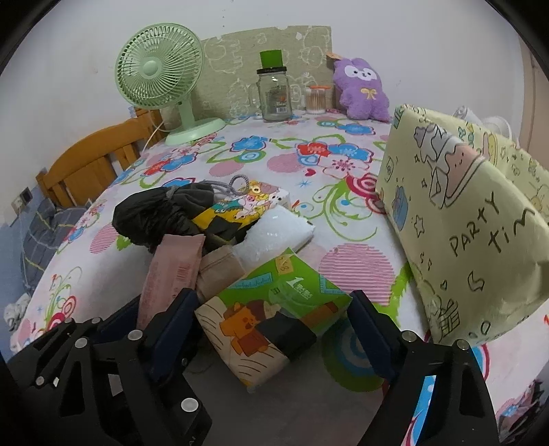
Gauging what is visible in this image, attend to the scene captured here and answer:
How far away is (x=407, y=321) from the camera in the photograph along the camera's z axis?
0.10 m

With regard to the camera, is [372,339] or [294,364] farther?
[294,364]

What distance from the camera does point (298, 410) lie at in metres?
0.08

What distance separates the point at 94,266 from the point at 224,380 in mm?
200

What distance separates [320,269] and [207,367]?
99mm

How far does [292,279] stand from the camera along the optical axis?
0.379ft

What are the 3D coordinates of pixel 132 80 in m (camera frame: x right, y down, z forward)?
(-0.298, -0.329, 0.282)

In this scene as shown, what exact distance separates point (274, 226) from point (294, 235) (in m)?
0.01

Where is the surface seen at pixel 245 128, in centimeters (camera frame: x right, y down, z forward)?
(-6.3, -24.5, 44.0)

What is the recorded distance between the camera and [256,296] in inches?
4.30

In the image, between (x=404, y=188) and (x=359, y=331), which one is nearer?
(x=359, y=331)

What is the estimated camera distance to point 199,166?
1.022 feet

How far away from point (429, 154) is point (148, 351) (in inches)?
6.44

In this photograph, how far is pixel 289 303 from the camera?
0.343ft

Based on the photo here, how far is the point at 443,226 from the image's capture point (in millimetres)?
83

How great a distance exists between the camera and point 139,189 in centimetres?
29.3

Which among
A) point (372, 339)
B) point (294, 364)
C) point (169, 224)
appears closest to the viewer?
point (372, 339)
